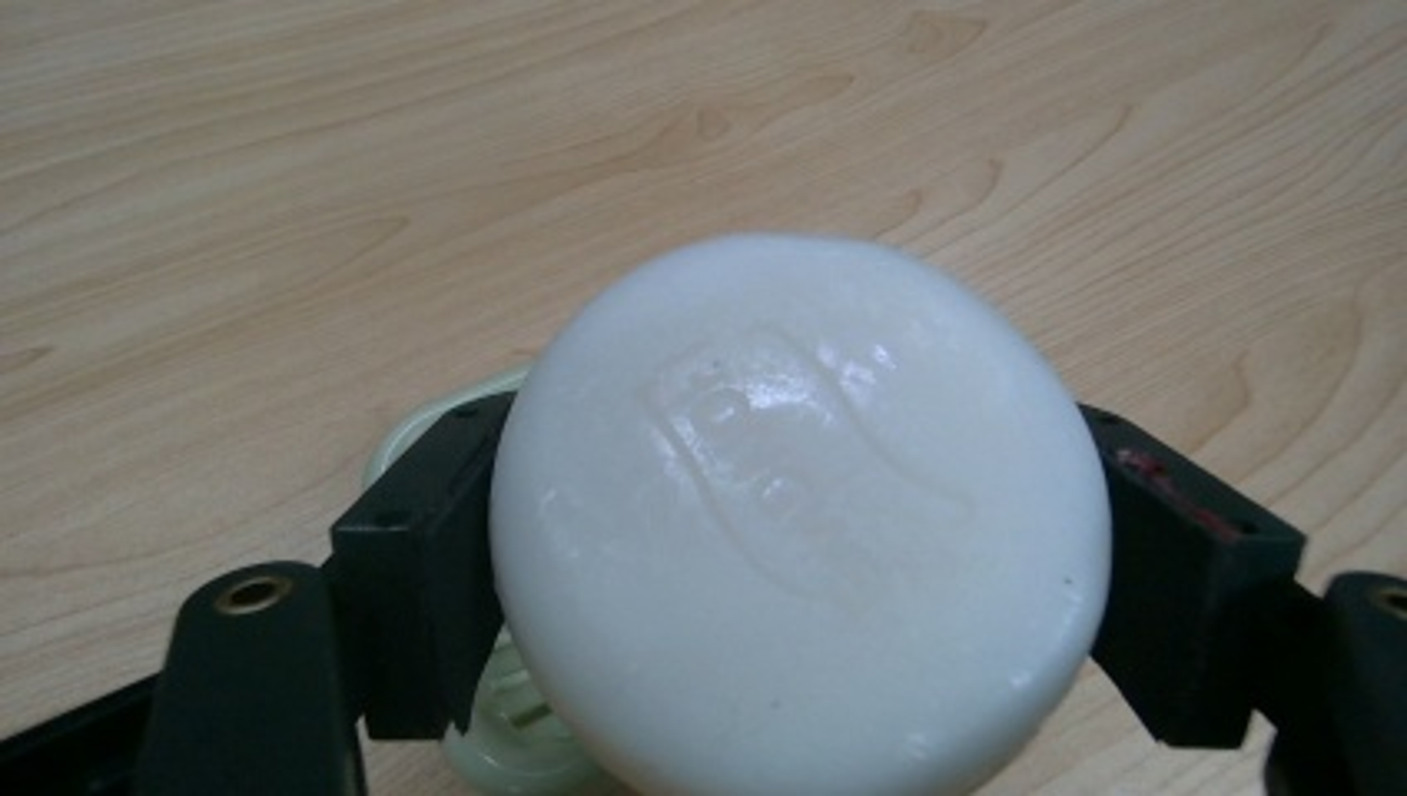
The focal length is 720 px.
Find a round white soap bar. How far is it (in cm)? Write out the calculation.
Position in the image: (804, 509)
Opposite edges: (492, 515), (1106, 515)
Apparent size = 1106 - 492 = 614 px
True size ≈ 6.0 cm
Distance from the camera = focal length · true size / apparent size = 720 · 6.0 / 614 = 7.0 cm
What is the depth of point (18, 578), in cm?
16.4
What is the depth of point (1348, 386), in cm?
20.9
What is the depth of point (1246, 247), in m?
0.232
